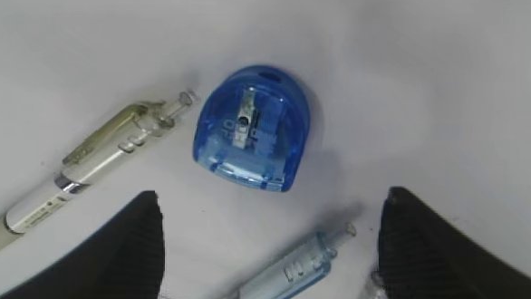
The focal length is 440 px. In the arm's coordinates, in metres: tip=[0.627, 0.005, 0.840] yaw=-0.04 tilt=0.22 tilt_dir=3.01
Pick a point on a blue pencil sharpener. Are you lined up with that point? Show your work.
Blue pencil sharpener: at (251, 130)
Spot straight below the gripper: (285, 152)
Gap right in the picture ~ -0.011 m
Gap up in the picture ~ 0.007 m
Picture right, in the arm's axes = (cos(yaw), sin(yaw)) = (cos(-0.04), sin(-0.04)) = (0.999, -0.040)
Picture up, in the arm's axes = (-sin(yaw), cos(yaw)) = (0.040, 0.999)
Move = gap right * picture right + gap up * picture up = -0.011 * (0.999, -0.040) + 0.007 * (0.040, 0.999) = (-0.011, 0.007) m
Target = tip + move = (0.627, 0.005) + (-0.011, 0.007) = (0.616, 0.012) m
Length of the move = sqrt((-0.011)**2 + 0.007**2) = 0.013 m
Lined up (within 0.02 m)? 0.013 < 0.02, so yes
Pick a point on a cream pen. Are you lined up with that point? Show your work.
Cream pen: at (91, 171)
Spot straight below the gripper: (285, 152)
Gap right in the picture ~ -0.074 m
Gap up in the picture ~ -0.018 m
Picture right, in the arm's axes = (cos(yaw), sin(yaw)) = (cos(-0.04), sin(-0.04)) = (0.999, -0.040)
Picture up, in the arm's axes = (-sin(yaw), cos(yaw)) = (0.040, 0.999)
Move = gap right * picture right + gap up * picture up = -0.074 * (0.999, -0.040) + (-0.018) * (0.040, 0.999) = (-0.075, -0.015) m
Target = tip + move = (0.627, 0.005) + (-0.075, -0.015) = (0.552, -0.010) m
Length of the move = sqrt((-0.075)**2 + (-0.015)**2) = 0.076 m
Lined up (within 0.02 m)? 0.076 >= 0.02, so no
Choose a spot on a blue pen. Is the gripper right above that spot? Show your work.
Blue pen: at (284, 274)
Spot straight below the gripper: (285, 152)
Gap right in the picture ~ 0.000 m
Gap up in the picture ~ -0.053 m
Picture right, in the arm's axes = (cos(yaw), sin(yaw)) = (cos(-0.04), sin(-0.04)) = (0.999, -0.040)
Picture up, in the arm's axes = (-sin(yaw), cos(yaw)) = (0.040, 0.999)
Move = gap right * picture right + gap up * picture up = 0.000 * (0.999, -0.040) + (-0.053) * (0.040, 0.999) = (-0.002, -0.053) m
Target = tip + move = (0.627, 0.005) + (-0.002, -0.053) = (0.625, -0.048) m
Length of the move = sqrt((-0.002)**2 + (-0.053)**2) = 0.053 m
Lined up (within 0.02 m)? 0.053 >= 0.02, so no
